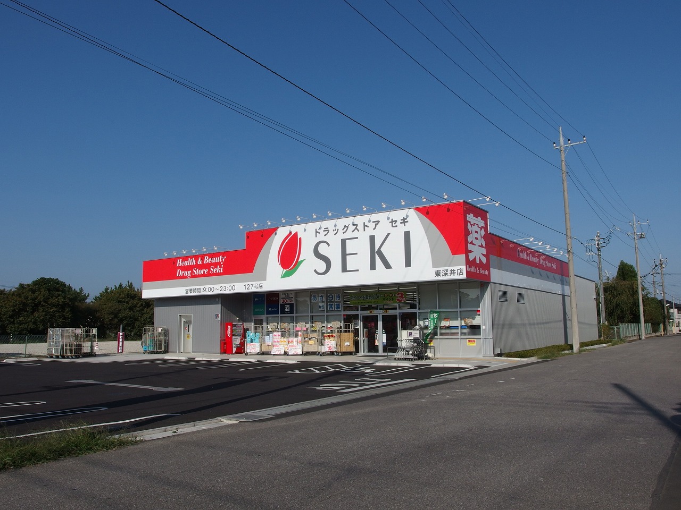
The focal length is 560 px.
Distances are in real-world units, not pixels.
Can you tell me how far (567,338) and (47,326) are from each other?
5163cm

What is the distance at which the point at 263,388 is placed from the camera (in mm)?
15938

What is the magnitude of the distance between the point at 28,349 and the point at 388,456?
3862 cm

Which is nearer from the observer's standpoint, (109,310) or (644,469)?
(644,469)

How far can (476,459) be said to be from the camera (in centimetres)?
687

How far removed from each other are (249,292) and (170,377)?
40.3 ft

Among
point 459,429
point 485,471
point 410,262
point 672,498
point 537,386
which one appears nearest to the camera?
point 672,498

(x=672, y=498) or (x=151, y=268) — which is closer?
(x=672, y=498)

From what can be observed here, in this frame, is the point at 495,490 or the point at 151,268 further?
the point at 151,268

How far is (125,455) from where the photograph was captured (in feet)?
24.6

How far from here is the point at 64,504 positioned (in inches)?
212

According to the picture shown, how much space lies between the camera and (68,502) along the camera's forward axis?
17.9ft

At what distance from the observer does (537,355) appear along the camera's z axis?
86.2 feet

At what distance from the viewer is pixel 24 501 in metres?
5.48

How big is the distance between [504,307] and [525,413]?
18.4m

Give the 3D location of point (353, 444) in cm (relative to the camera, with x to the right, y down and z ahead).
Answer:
(18, 265, 782)

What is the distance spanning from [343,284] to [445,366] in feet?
24.7

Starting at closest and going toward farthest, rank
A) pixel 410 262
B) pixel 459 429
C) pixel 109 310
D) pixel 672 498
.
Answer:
1. pixel 672 498
2. pixel 459 429
3. pixel 410 262
4. pixel 109 310

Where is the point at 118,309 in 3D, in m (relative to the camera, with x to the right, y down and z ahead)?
(-27.48, 6.81, 69.38)

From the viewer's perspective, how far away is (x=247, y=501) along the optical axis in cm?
537

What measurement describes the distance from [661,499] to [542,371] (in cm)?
1417

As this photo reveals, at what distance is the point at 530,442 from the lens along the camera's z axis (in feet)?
25.6

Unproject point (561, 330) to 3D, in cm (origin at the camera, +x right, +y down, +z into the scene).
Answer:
(1462, 503, 3719)
